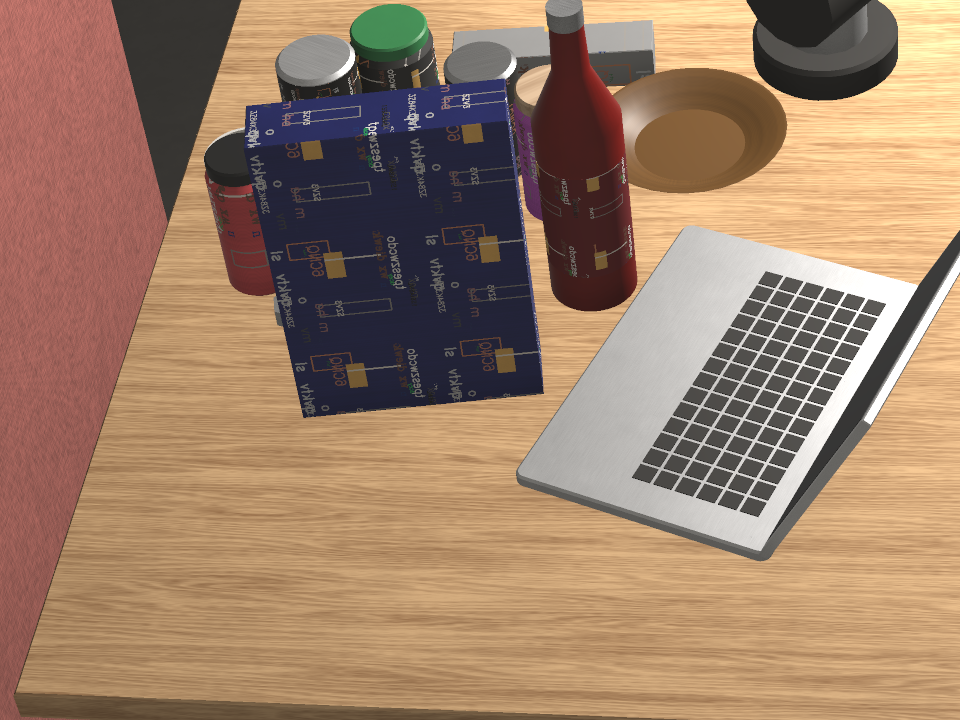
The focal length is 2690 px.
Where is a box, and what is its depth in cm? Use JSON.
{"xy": [397, 246], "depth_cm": 214.5}
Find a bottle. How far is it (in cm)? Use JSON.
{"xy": [582, 173], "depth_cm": 222.3}
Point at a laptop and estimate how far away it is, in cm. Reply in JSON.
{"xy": [734, 389], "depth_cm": 222.7}
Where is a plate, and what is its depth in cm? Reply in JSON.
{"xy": [698, 129], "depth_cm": 248.6}
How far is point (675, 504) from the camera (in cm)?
214.4
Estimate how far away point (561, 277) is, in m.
2.32
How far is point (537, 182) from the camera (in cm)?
238.4
